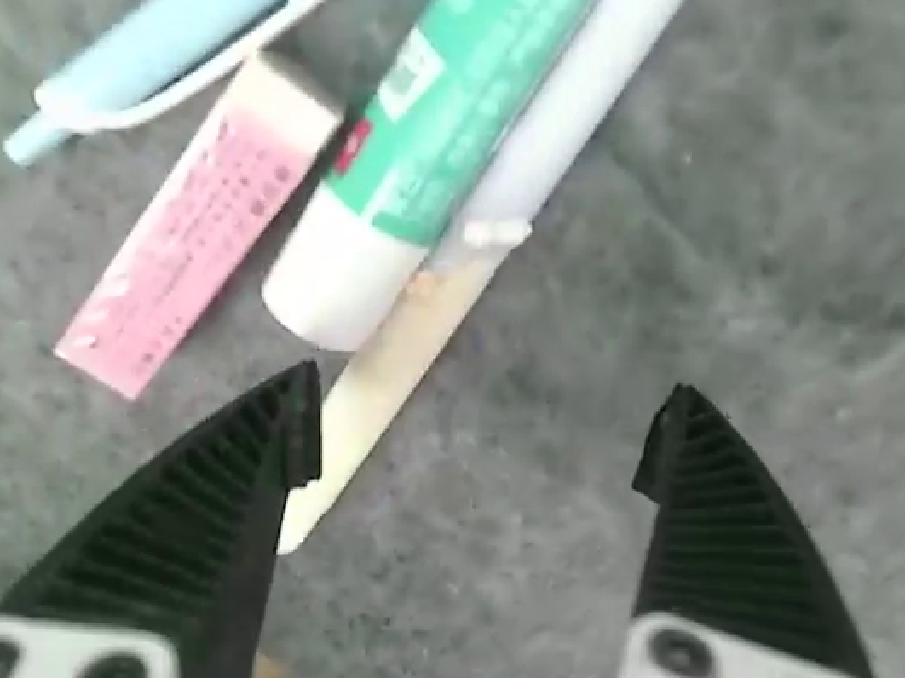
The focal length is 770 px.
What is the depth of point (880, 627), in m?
0.169
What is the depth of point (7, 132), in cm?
12.8
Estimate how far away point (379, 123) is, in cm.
11.5
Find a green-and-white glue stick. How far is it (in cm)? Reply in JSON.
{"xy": [449, 99], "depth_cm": 11.0}
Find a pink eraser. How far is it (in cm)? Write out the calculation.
Pixel: (193, 244)
Endpoints: (100, 380), (296, 86)
Apparent span = √((296 - 100)² + (380 - 86)²) = 353 px
Physical span ≈ 5.9 cm
Depth = focal length · physical span / apparent span = 770 · 5.9 / 353 = 12.9 cm
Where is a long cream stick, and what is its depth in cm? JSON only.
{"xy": [628, 14], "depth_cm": 11.1}
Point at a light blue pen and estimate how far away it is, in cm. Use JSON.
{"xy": [203, 22], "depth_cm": 11.8}
